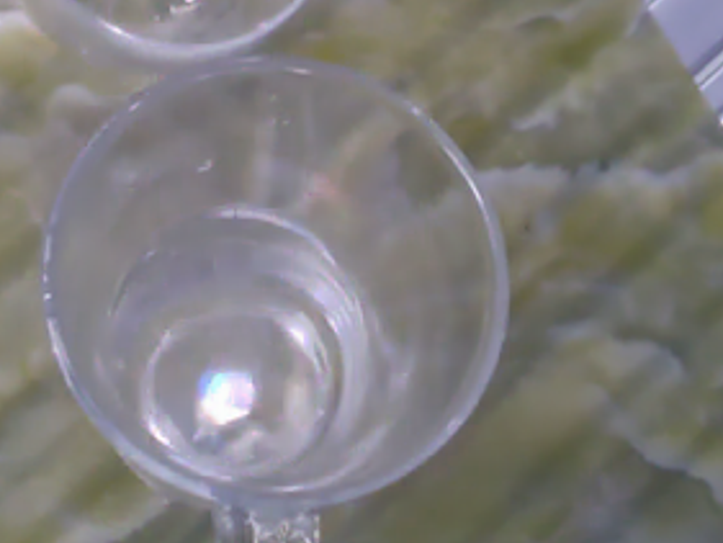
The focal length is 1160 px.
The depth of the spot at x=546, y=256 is 18 in.
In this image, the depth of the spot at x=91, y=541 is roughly 16 in.
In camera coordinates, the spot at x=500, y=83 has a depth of 18 in.
